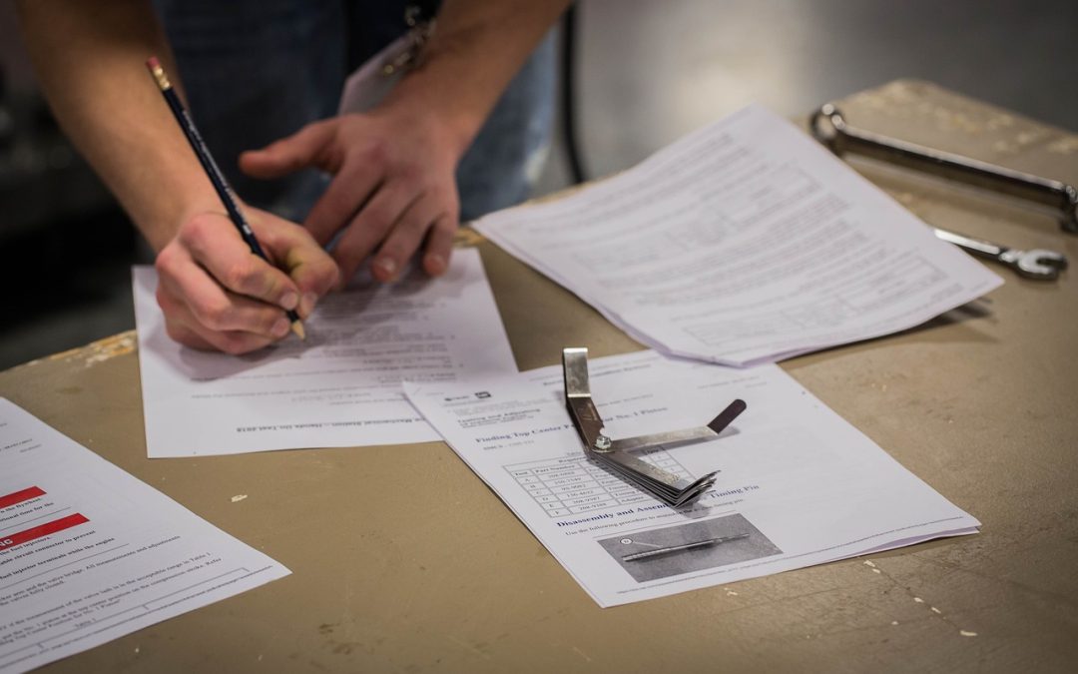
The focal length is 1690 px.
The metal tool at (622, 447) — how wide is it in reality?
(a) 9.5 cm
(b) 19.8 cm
a
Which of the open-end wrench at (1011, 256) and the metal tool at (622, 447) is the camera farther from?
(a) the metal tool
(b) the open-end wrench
b
